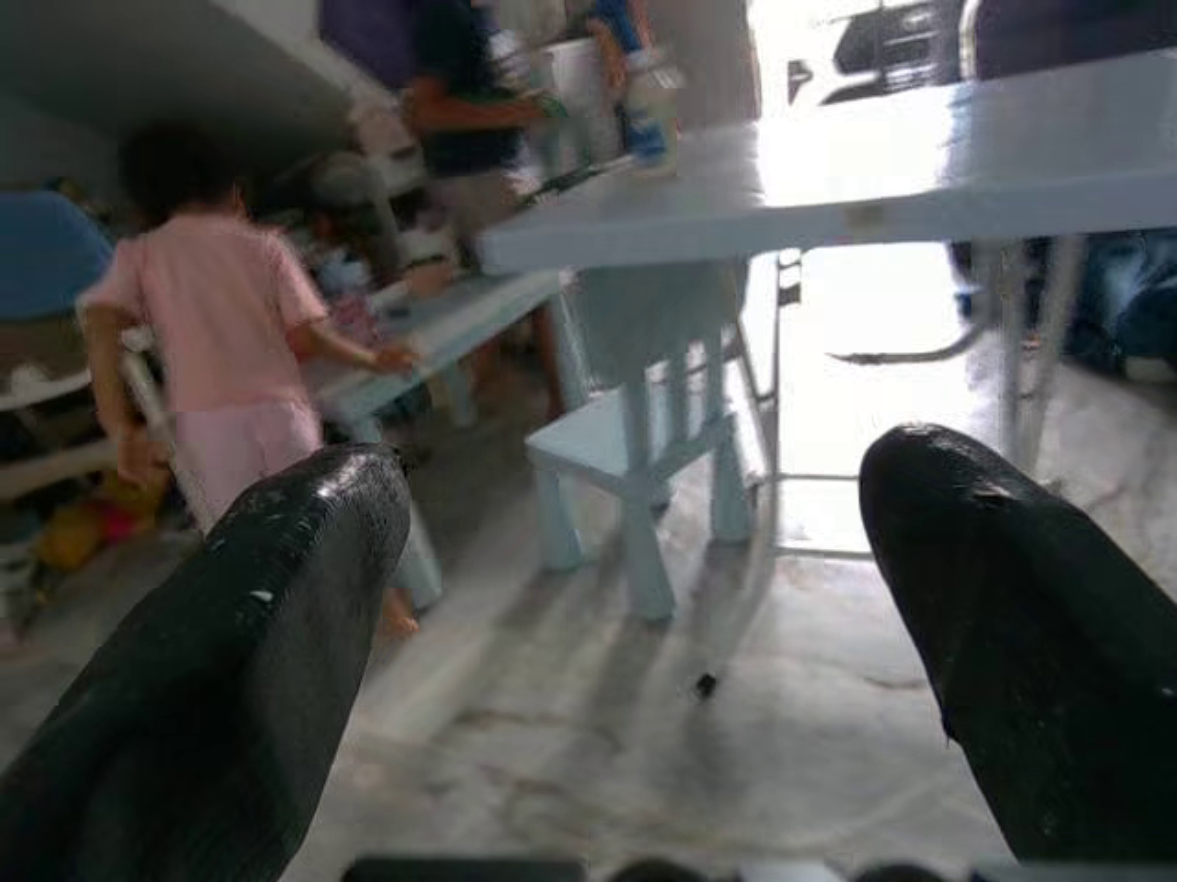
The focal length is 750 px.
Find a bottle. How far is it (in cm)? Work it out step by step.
Location: (651, 109)
Opposite edges: (625, 111), (675, 114)
Apparent span = √((675 - 625)² + (114 - 111)²) = 50 px
Actual span ≈ 5.8 cm
Distance from the camera = focal length · actual span / apparent span = 750 · 5.8 / 50 = 87.0 cm
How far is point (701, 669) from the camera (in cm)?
117.0
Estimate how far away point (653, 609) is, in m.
1.27
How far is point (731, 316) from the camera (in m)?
1.16
